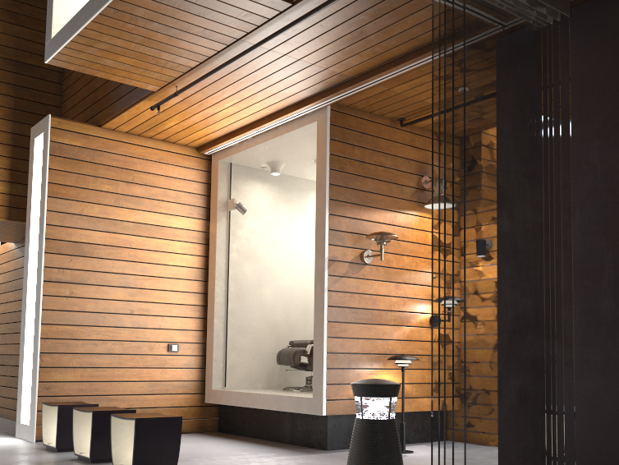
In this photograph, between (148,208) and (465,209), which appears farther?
(148,208)

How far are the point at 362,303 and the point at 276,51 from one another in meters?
2.30

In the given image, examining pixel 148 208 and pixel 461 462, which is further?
pixel 148 208

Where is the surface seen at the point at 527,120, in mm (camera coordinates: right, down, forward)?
(1229, -628, 4156)

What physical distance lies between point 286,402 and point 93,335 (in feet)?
6.69

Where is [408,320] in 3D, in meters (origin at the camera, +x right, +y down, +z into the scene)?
(0.93, 0.83, 6.80)

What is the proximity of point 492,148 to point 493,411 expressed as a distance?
4.56ft

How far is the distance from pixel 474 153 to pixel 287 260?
471cm

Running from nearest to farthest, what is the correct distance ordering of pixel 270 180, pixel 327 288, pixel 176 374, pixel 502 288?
pixel 502 288
pixel 327 288
pixel 176 374
pixel 270 180

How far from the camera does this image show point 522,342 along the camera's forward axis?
3901 millimetres

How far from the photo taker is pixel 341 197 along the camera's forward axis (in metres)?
6.49

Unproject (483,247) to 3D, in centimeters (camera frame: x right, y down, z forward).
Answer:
(91, 8, 379)

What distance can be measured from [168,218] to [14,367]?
3.05 meters

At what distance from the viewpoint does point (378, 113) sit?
22.4 ft

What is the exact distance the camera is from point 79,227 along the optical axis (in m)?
7.10

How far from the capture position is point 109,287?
7198 mm

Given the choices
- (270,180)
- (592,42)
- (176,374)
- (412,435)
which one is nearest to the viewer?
(592,42)

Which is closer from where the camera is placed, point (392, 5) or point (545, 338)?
point (545, 338)

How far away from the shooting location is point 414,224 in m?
7.01

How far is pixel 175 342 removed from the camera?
7.57m

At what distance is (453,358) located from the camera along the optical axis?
3.67 metres

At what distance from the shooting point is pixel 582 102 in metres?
4.64

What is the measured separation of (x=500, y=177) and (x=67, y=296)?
15.0 ft
